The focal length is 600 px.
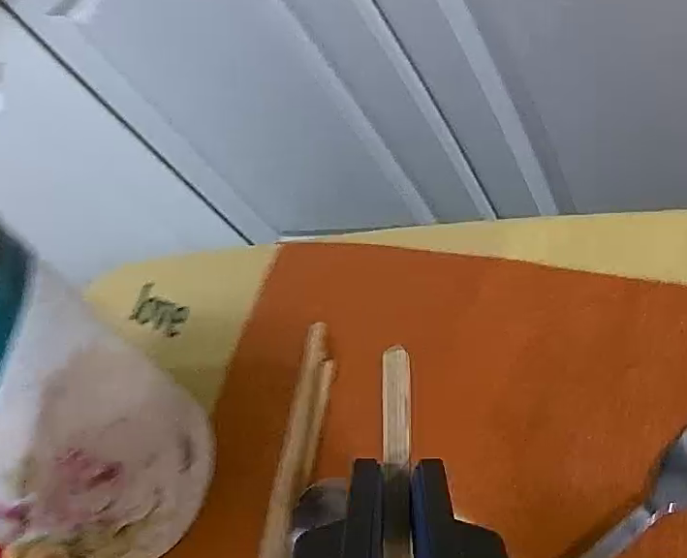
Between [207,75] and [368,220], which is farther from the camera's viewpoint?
[368,220]

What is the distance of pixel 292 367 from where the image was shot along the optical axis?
253mm

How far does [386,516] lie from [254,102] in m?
0.624

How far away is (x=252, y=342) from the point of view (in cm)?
27.5

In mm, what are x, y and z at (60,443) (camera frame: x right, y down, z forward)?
(-95, 52, 177)

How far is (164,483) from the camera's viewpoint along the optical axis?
21.8 centimetres

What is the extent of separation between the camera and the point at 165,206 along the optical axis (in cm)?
86.2

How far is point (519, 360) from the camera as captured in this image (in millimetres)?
198

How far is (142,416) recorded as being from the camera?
214 millimetres

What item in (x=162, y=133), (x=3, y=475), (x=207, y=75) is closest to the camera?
(x=3, y=475)

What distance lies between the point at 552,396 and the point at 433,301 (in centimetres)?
6.5

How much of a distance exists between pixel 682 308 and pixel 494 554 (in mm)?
128

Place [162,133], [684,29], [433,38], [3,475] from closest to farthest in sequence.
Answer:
[3,475], [684,29], [433,38], [162,133]

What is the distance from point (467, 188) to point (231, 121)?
29.9cm

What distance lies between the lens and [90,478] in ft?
0.620

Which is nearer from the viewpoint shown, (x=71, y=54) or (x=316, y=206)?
(x=71, y=54)

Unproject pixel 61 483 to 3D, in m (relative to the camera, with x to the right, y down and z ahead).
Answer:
(-0.098, 0.068, 0.180)

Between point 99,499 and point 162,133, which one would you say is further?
point 162,133

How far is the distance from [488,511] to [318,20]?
18.75 inches

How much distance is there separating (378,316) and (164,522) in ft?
0.404

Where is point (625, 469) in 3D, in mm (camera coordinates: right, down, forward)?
(84, 56, 157)

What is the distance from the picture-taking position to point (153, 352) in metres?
0.316

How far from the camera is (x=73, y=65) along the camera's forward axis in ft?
2.318
